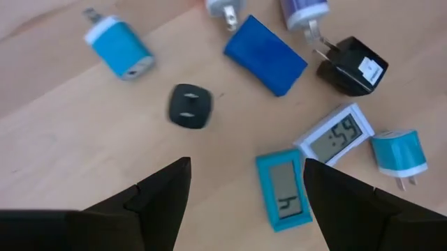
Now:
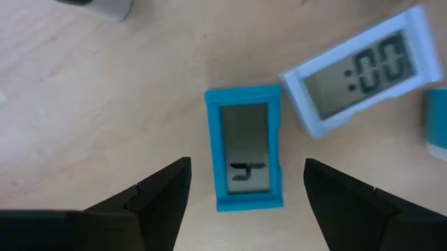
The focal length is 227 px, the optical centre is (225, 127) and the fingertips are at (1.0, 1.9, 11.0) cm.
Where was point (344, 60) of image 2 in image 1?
[327, 132]
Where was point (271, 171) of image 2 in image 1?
[301, 200]
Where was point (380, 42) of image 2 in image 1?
[342, 120]
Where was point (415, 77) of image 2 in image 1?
[362, 135]
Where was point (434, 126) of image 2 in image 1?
[379, 156]
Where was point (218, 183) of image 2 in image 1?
[273, 213]
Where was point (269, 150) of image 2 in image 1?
[298, 186]
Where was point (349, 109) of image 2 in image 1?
[336, 156]
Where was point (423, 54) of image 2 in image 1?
[363, 123]
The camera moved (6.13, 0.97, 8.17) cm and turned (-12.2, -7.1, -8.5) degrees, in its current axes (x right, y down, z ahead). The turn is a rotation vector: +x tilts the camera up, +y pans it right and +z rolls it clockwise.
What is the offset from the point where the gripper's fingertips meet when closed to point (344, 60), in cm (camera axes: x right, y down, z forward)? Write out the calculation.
In image 1: (327, 132)
Lens distortion: too large to triangulate
Depth by eye ≈ 10.6 cm
Right of the camera = (x - centre x) · depth / focal length = (344 - 225) · 10.6 / 227 = 5.6 cm
Down from the camera = (y - centre y) · depth / focal length = (60 - 127) · 10.6 / 227 = -3.1 cm
Offset = (right, down, depth) - fingertips = (5.6, -3.1, 10.6) - (1.0, 1.9, 11.0) = (4.6, -5.0, -0.4) cm
Between the fingers? no
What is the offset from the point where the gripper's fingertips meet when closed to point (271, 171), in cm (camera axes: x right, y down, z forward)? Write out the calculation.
In image 1: (301, 200)
Lens distortion: small
With the camera's turn undone = (301, 200) rotated by (12.2, 7.1, 8.5) degrees = (321, 164)
Shift in x = 321 - 271 = 50 px
Pixels from centre = 321 - 225 = 96 px
Depth = (focal length · move right - pixels from centre · move ahead) / shift = (227 · 6.13 - 96 · 8.17) / 50 = (1391.51 - 784.32) / 50 = 607.19 / 50 = 12.1 cm
Right of the camera = (x - centre x) · depth / focal length = (271 - 225) · 12.1 / 227 = 2.5 cm
Down from the camera = (y - centre y) · depth / focal length = (171 - 127) · 12.1 / 227 = 2.3 cm
Offset = (right, down, depth) - fingertips = (2.5, 2.3, 12.1) - (1.0, 1.9, 11.0) = (1.5, 0.4, 1.1) cm
Between the fingers? maybe
